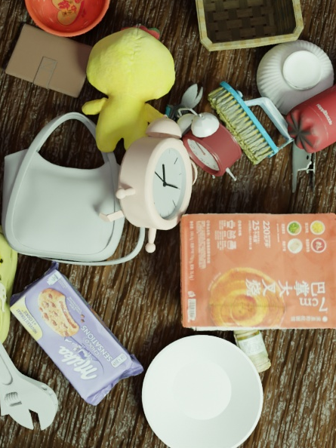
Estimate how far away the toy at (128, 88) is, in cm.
103.3
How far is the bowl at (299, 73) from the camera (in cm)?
104.7
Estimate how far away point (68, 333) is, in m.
0.993
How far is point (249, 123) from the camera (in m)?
1.018
